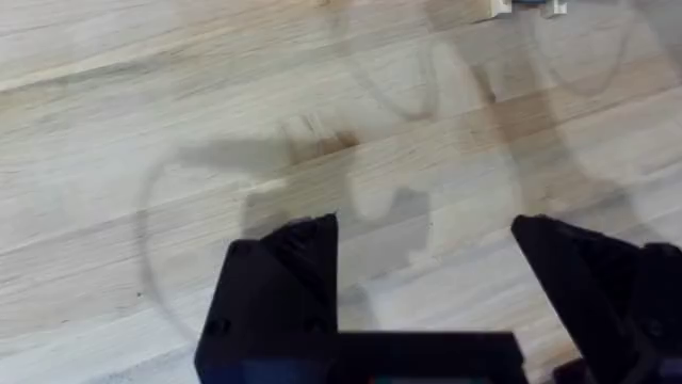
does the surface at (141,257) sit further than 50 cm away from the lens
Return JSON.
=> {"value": false}
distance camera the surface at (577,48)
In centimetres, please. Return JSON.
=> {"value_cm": 45}
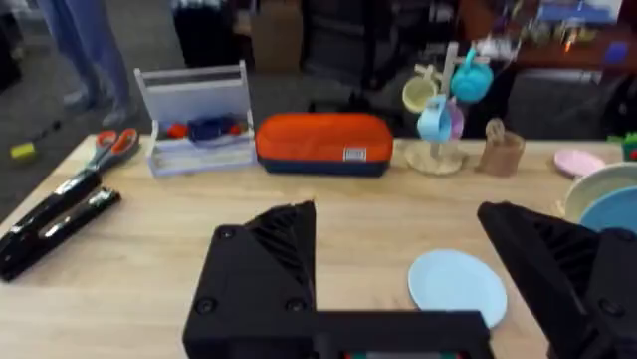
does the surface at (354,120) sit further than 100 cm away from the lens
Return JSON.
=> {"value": false}
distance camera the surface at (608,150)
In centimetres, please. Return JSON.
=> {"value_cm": 68}
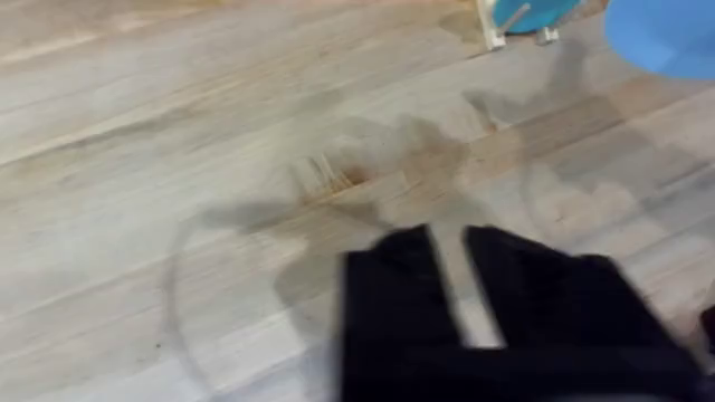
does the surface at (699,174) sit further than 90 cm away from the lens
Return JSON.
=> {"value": false}
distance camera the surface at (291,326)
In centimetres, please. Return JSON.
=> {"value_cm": 41}
